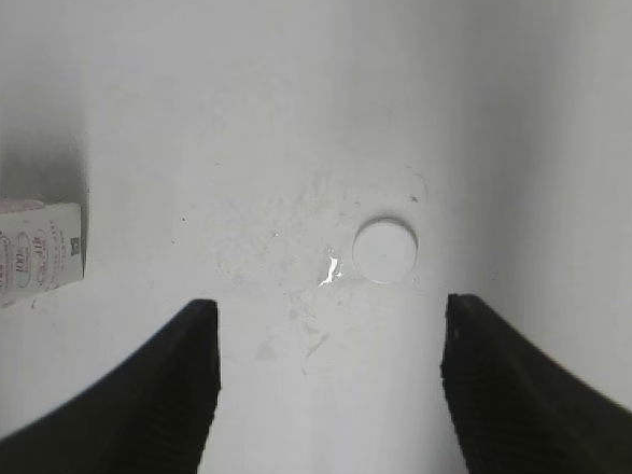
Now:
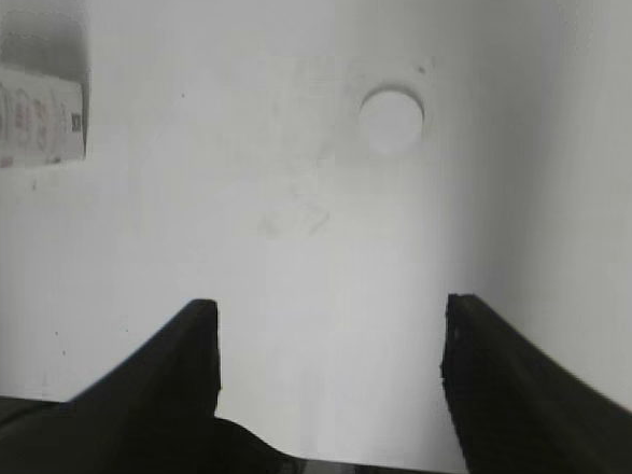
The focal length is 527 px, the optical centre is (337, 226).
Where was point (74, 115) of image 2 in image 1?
[73, 239]
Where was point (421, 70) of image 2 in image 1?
[415, 202]
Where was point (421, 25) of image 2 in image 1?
[415, 160]
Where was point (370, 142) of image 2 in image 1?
[365, 268]
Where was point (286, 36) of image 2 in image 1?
[284, 165]
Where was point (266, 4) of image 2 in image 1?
[265, 136]
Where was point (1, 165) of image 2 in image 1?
[2, 306]
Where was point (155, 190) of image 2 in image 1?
[151, 306]
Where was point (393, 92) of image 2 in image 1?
[387, 222]
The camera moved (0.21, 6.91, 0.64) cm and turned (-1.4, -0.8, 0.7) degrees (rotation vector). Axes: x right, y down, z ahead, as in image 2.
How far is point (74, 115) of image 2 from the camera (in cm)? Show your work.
In image 1: (73, 239)
Lens distortion: small
Corrected for the turn = (73, 239) rotated by (1.4, 0.8, -0.7) degrees = (82, 229)
Shift in y = 229 - 115 = 114 px
Pixels from centre = 229 - 226 = 3 px
Depth = (focal length · move down - pixels from centre · move ahead) / shift = (527 · 6.91 - 3 · 0.64) / 114 = (3641.57 - 1.92) / 114 = 3639.65 / 114 = 31.9 cm
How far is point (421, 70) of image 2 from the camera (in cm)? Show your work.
In image 1: (415, 202)
Lens distortion: small
Corrected for the turn = (415, 202) rotated by (1.4, 0.8, -0.7) degrees = (422, 188)
Shift in y = 188 - 70 = 118 px
Pixels from centre = 188 - 226 = -38 px
Depth = (focal length · move down - pixels from centre · move ahead) / shift = (527 · 6.91 - (-38) · 0.64) / 118 = (3641.57 - (-24.32)) / 118 = 3665.89 / 118 = 31.1 cm
